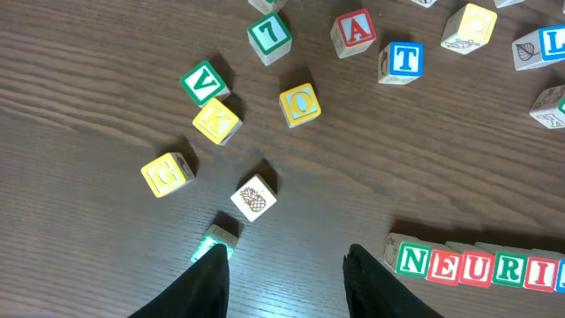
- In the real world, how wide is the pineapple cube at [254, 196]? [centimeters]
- 3 cm
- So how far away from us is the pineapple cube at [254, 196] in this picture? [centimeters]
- 25 cm
